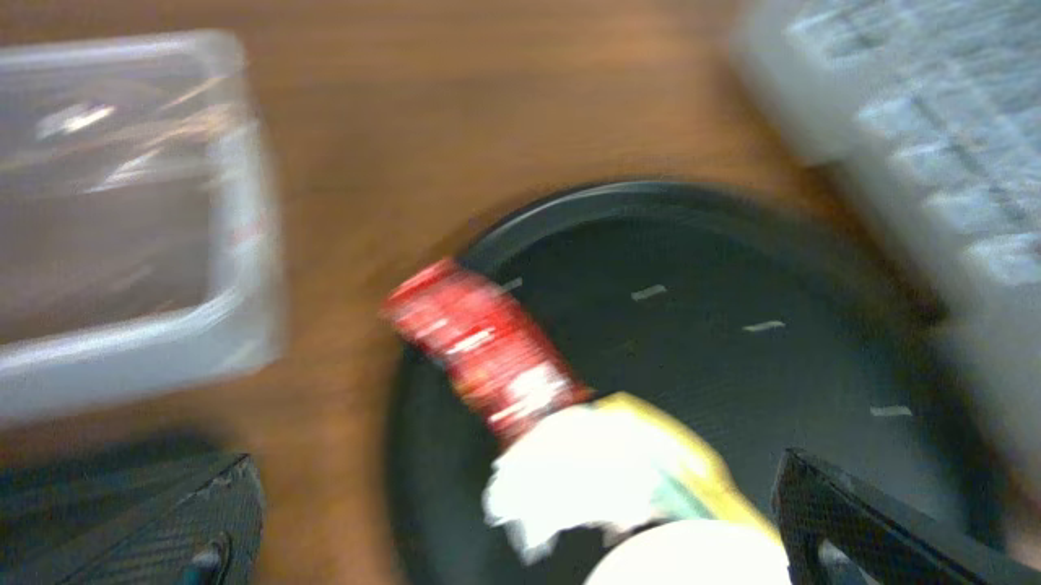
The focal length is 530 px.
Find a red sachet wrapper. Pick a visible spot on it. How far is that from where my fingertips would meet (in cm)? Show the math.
Where the fingertips would meet: pixel (517, 479), depth ≈ 9.5 cm
Red sachet wrapper: pixel (449, 309), depth ≈ 30.8 cm
Ahead = object depth - fingertip depth = 30.8 - 9.5 = 21.3 cm
Right of the fingertips ≈ -4.1 cm
Down from the fingertips ≈ -2.4 cm
Straight-line distance = √(ahead² + right² + down²) = √(21.3² + (-4.1)² + (-2.4)²) = 21.8 cm
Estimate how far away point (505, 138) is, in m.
0.419
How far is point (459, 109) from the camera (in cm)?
43.0
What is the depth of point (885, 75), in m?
0.376
